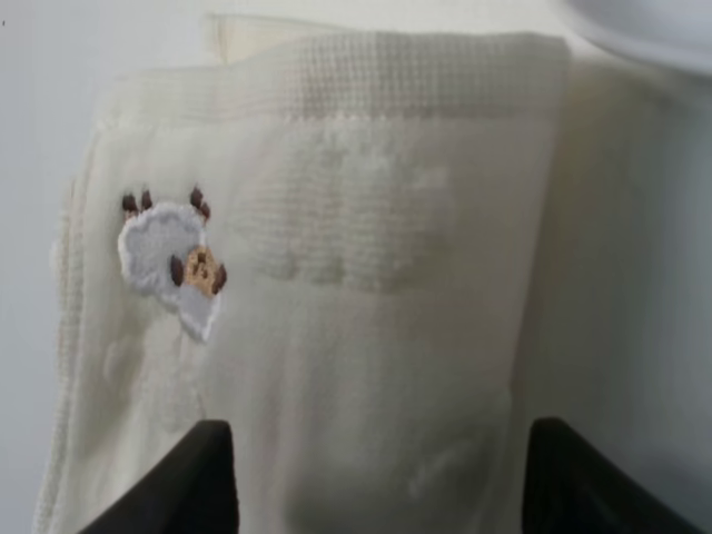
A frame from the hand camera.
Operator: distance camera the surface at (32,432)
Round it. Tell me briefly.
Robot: The depth is 26 centimetres.
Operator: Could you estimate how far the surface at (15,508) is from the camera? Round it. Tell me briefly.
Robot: The depth is 28 centimetres.
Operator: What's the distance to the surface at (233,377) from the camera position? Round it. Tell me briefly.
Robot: Its depth is about 13 centimetres.
